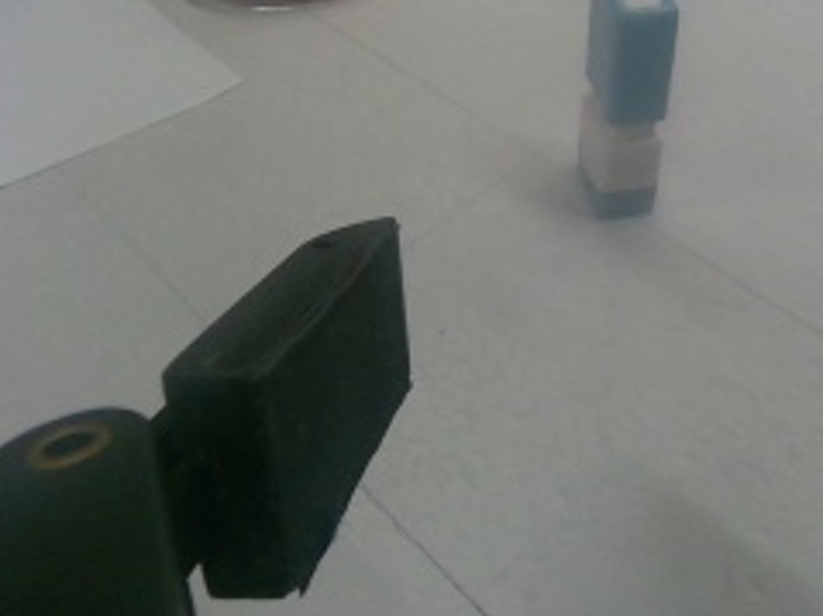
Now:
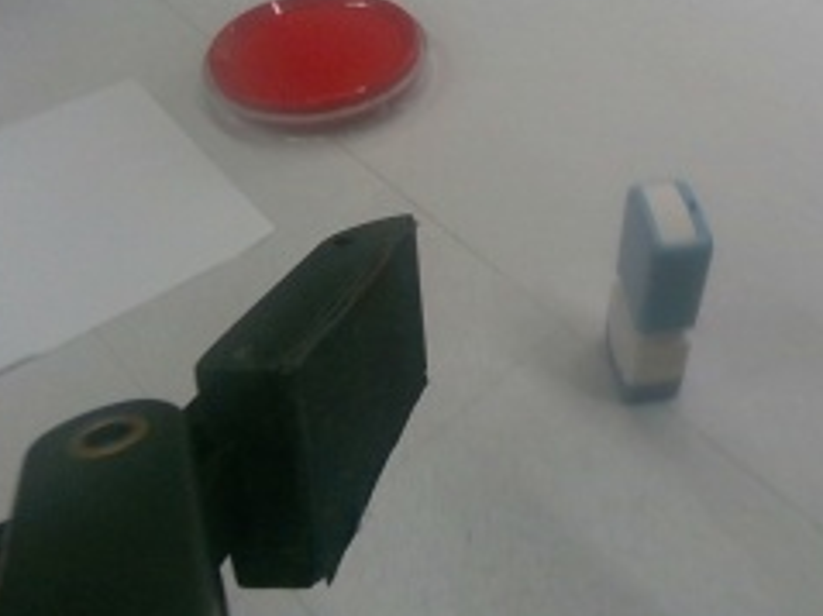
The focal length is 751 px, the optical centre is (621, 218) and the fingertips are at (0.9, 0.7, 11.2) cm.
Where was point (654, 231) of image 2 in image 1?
out of view
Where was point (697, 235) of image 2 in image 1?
[662, 5]
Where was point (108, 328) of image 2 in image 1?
[73, 166]
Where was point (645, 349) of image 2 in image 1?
[616, 146]
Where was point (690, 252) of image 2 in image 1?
[656, 19]
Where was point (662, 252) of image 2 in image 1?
[627, 17]
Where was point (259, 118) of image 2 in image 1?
out of view
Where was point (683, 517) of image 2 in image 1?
[659, 313]
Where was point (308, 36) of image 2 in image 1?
out of view
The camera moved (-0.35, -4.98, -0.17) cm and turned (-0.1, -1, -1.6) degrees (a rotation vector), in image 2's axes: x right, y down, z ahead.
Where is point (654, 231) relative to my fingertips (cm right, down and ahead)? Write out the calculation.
Match in image 1: out of view, so can't triangulate
Depth by eye ≈ 16.2 cm
Right of the camera = (x - centre x) * depth / focal length = (654 - 621) * 16.2 / 751 = 0.7 cm
Down from the camera = (y - centre y) * depth / focal length = (231 - 218) * 16.2 / 751 = 0.3 cm
From the fingertips = (right, down, depth) - fingertips = (0.7, 0.3, 16.2) - (0.9, 0.7, 11.2) = (-0.2, -0.4, 5.0) cm
Would the fingertips close on that exact spot? no
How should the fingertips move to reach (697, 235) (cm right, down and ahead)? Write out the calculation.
Match in image 1: (662, 5)
Lens distortion: small
Corrected for the turn = (662, 5) rotated by (0.1, 1, 1.6) degrees = (681, 5)
Shift in y = 5 - 235 = -230 px
Pixels from centre = 5 - 218 = -213 px
Depth = (focal length * move down - pixels from centre * move ahead) / shift = (751 * (-4.98) - (-213) * (-0.17)) / (-230) = (-3739.98 - 36.21) / (-230) = -3776.19 / (-230) = 16.4 cm
Right of the camera = (x - centre x) * depth / focal length = (697 - 621) * 16.4 / 751 = 1.7 cm
Down from the camera = (y - centre y) * depth / focal length = (235 - 218) * 16.4 / 751 = 0.4 cm
From the fingertips = (right, down, depth) - fingertips = (1.7, 0.4, 16.4) - (0.9, 0.7, 11.2) = (0.8, -0.3, 5.2) cm
Would the fingertips close on that exact spot? no
